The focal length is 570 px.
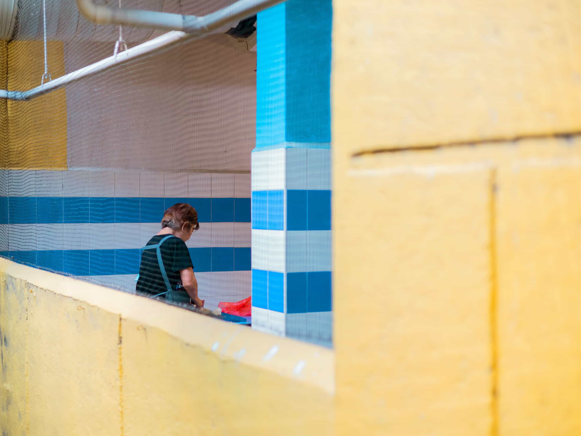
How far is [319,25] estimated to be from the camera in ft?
8.22

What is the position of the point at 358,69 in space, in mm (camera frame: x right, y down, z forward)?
(93, -203, 786)

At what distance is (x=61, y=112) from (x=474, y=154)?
3.11 metres

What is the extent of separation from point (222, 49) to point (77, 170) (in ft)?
4.48

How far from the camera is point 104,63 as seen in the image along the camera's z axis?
230 cm

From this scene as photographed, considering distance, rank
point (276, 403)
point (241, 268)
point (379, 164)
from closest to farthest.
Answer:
1. point (379, 164)
2. point (276, 403)
3. point (241, 268)

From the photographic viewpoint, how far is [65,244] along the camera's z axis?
3.82m

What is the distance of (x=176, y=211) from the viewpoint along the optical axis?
3.15 metres

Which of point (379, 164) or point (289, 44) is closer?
point (379, 164)

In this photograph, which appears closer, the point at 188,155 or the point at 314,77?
the point at 314,77

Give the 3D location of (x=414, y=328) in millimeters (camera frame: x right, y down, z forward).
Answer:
(162, 144, 745)

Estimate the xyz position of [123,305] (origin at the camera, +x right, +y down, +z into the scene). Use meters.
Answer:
(-0.50, 0.26, 1.73)

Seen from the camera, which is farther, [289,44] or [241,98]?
[241,98]

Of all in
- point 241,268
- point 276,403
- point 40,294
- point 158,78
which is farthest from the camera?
point 241,268

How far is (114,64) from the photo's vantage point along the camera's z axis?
2.17m

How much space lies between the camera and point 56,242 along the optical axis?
368 cm

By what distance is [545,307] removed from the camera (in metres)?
0.66

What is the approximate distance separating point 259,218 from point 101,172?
2087 mm

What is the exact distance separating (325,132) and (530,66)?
6.21 feet

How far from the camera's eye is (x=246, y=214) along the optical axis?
194 inches

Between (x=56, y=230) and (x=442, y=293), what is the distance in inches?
137

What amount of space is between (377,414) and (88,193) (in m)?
3.87

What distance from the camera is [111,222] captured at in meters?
4.34
